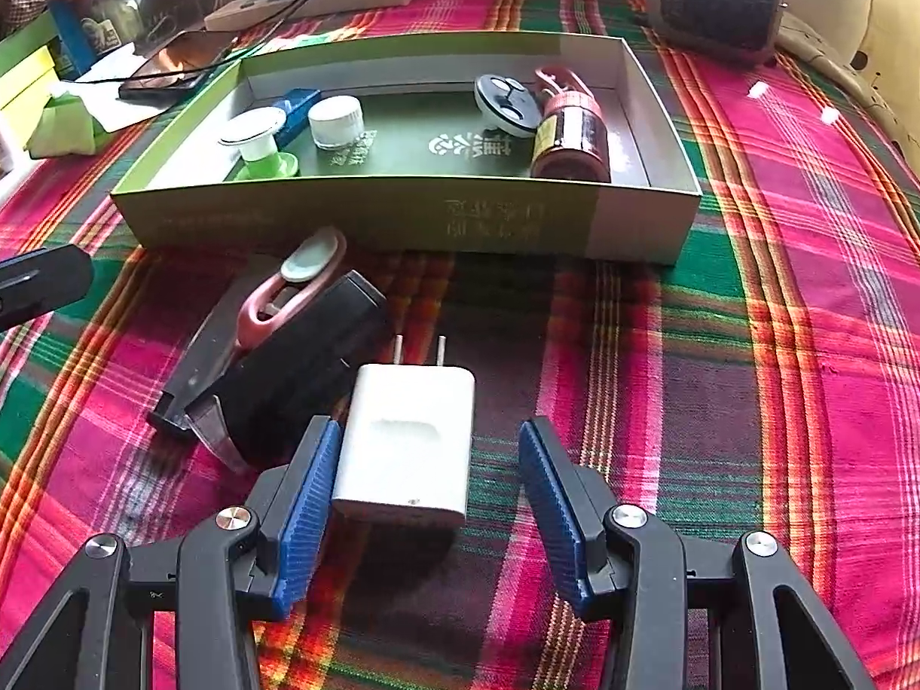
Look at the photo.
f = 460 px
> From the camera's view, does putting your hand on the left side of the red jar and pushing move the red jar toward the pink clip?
No.
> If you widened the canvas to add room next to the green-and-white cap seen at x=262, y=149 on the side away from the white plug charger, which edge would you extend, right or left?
Left.
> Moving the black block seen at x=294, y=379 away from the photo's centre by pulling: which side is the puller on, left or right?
Left.
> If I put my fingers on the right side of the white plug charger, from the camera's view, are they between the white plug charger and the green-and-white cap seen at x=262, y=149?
No.
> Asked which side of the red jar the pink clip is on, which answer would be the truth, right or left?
Left.
